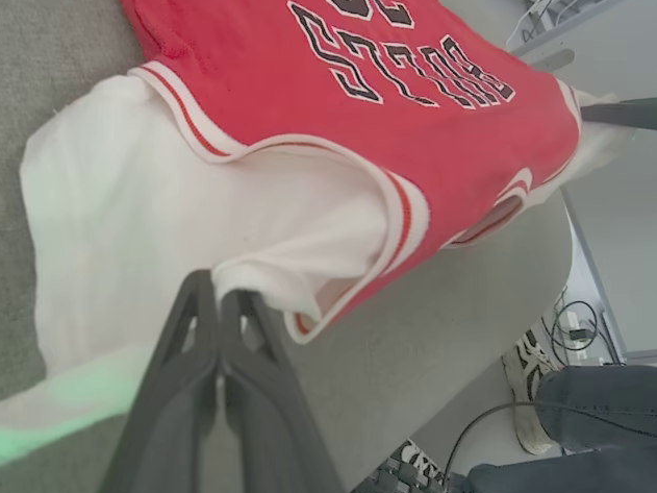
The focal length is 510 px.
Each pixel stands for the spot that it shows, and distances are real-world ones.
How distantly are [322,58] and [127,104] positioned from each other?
0.398 feet

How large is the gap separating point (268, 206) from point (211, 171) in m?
0.024

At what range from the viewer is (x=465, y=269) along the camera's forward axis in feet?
1.218

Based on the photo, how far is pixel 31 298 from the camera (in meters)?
0.159

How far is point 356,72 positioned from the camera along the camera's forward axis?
0.886 feet

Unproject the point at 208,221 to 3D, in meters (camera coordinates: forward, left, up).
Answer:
(0.162, 0.038, 0.008)

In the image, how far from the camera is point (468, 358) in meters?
0.346

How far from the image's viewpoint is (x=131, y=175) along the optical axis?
0.530ft

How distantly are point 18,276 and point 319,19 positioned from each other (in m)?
0.203

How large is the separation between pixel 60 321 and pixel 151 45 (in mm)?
121

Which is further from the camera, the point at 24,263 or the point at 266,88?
the point at 266,88

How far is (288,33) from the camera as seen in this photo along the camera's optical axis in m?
0.250

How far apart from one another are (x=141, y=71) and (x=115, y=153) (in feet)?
0.126

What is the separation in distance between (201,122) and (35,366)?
0.100 m

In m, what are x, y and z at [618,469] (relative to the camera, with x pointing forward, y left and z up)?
(0.741, -0.361, -0.280)

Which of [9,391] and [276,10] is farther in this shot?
[276,10]

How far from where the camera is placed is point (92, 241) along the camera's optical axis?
0.514 feet

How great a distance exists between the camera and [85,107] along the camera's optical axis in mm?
163

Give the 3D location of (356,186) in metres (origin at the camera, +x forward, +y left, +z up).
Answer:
(0.156, -0.008, 0.018)

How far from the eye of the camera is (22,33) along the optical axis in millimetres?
170

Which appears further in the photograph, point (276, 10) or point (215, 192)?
point (276, 10)
